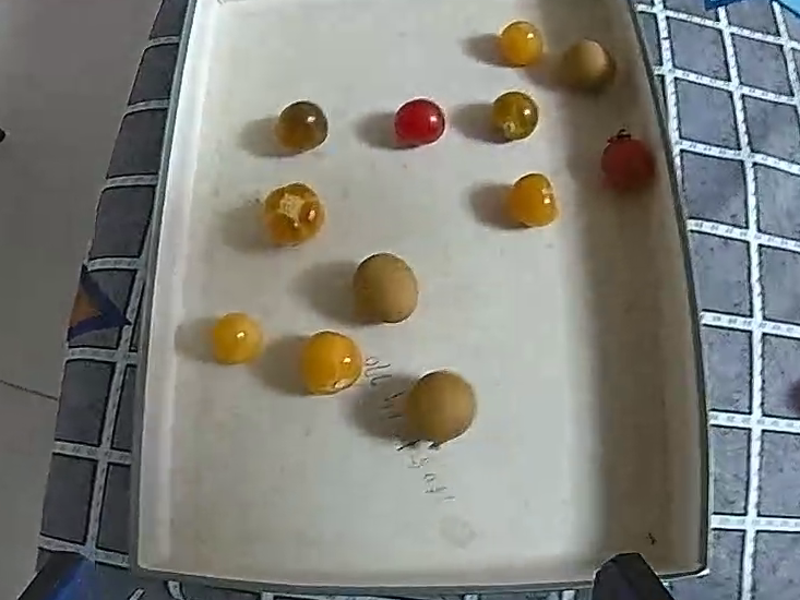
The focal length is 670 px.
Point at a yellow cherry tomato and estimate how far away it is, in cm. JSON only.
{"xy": [330, 354], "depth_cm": 25.1}
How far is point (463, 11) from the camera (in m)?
0.303
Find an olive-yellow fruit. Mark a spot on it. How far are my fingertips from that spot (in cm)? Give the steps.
Where the fingertips would meet: at (345, 548), depth: about 13.1 cm
Olive-yellow fruit: at (384, 285), depth: about 25.2 cm
Forward = object depth - fingertip depth = 25.2 - 13.1 = 12.1 cm
Right of the fingertips: about 1.5 cm
Down from the fingertips: about -6.8 cm
Total distance = sqrt(forward^2 + right^2 + down^2) = sqrt(12.1^2 + 1.5^2 + (-6.8)^2) = 14.0 cm
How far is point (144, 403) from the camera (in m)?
0.246
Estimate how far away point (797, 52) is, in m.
0.283
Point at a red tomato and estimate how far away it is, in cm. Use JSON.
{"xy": [421, 122], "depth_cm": 27.1}
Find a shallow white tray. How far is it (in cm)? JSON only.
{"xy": [566, 324], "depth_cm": 26.5}
